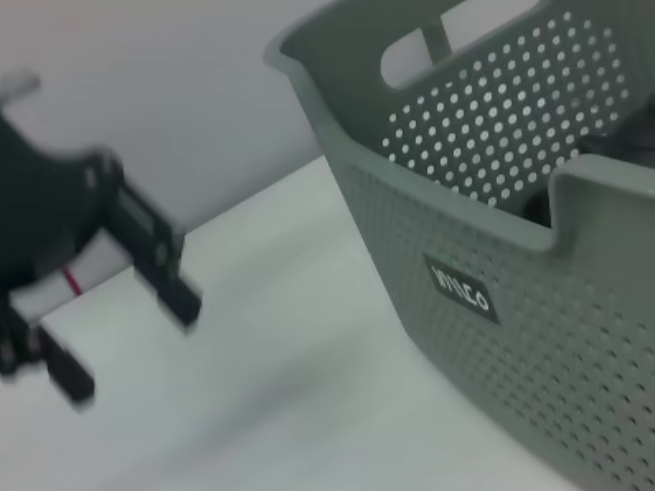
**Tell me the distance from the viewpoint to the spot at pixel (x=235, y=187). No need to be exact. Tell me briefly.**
The spot at pixel (x=235, y=187) sits about 900mm away.

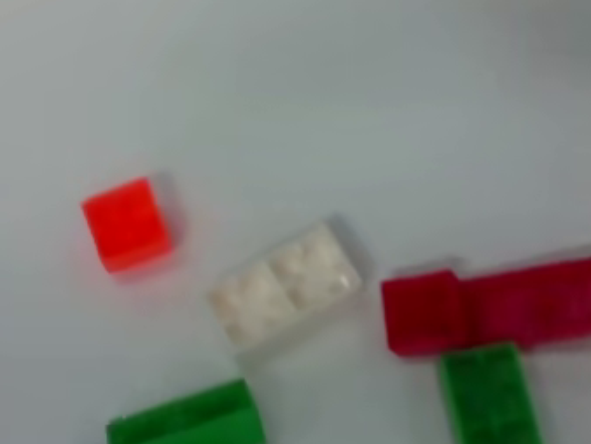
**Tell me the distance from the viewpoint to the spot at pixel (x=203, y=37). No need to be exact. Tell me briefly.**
The spot at pixel (x=203, y=37) sits about 265mm away.

